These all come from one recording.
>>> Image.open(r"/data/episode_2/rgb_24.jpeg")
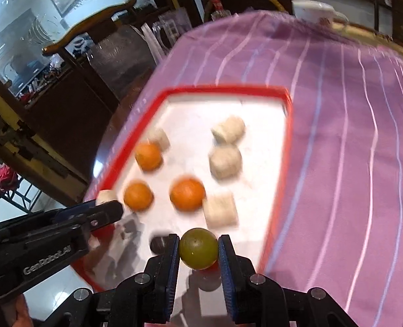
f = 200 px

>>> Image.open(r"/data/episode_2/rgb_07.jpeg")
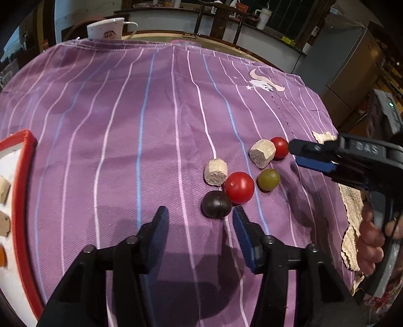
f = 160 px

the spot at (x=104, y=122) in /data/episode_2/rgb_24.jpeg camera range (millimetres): 1109
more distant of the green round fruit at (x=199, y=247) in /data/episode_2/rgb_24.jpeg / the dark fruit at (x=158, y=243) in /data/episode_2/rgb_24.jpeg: dark fruit
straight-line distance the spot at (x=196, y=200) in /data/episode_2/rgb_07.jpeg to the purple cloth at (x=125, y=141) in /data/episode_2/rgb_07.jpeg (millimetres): 102
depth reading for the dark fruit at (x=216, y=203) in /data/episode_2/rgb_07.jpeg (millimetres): 134
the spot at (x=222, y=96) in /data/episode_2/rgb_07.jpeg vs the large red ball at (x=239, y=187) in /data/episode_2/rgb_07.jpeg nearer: large red ball at (x=239, y=187) in /data/episode_2/rgb_07.jpeg
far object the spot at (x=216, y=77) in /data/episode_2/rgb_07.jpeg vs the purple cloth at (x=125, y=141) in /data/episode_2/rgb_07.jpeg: spot at (x=216, y=77) in /data/episode_2/rgb_07.jpeg
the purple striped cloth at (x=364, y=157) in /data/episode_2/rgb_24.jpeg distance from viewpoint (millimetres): 180
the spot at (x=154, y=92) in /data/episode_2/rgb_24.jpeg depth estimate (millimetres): 365
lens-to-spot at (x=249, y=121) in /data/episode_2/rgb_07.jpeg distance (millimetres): 227
